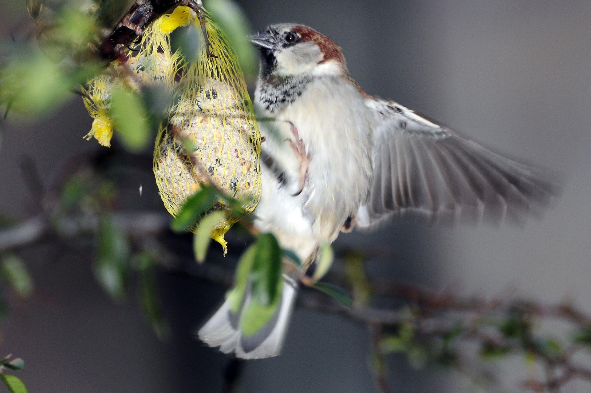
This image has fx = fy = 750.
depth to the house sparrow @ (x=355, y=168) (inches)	16.2
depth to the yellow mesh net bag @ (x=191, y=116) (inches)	12.8
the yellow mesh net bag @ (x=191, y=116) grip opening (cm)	6.8
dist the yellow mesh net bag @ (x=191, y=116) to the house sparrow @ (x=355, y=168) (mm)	119
